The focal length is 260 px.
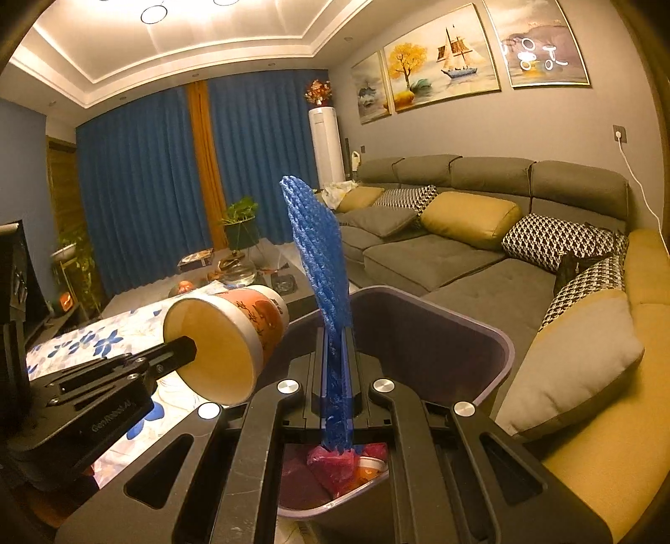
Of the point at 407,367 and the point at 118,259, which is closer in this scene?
the point at 407,367

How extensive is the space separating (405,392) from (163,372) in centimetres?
13.3

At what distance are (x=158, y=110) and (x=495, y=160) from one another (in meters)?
3.60

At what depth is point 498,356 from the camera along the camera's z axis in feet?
0.59

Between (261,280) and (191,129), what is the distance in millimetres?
2730

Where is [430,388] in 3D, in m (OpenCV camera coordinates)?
(0.124, 0.147, 0.292)

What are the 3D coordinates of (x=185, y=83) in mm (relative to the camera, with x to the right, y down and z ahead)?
(-1856, -2407, 2192)

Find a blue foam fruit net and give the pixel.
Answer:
[320, 250]

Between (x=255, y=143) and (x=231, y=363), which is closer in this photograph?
(x=231, y=363)

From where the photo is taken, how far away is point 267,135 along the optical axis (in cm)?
291.5

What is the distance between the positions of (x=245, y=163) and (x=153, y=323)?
9.718 feet

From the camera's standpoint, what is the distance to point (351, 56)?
2.35 m

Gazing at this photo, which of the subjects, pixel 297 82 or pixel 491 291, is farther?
pixel 297 82

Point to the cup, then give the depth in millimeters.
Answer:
(235, 334), 130 millimeters

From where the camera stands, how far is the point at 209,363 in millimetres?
143

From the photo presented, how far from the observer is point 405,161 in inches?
83.74

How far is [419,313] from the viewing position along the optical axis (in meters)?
0.28

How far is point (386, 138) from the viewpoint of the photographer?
2.46 m

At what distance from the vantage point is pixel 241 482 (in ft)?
0.14
